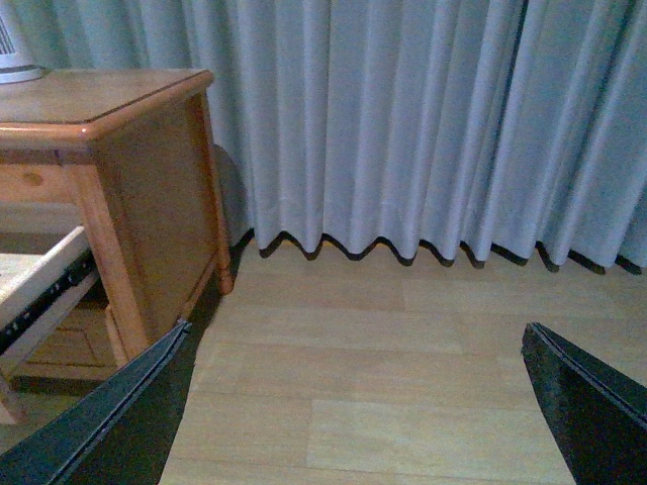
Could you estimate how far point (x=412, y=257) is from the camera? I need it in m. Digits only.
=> 1.10
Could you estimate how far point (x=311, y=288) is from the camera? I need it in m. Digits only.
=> 1.01
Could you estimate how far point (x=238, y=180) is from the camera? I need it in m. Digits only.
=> 1.04
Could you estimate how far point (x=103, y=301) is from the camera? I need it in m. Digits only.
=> 0.54
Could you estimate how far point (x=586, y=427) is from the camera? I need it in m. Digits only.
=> 0.08
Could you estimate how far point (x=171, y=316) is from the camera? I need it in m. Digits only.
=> 0.63
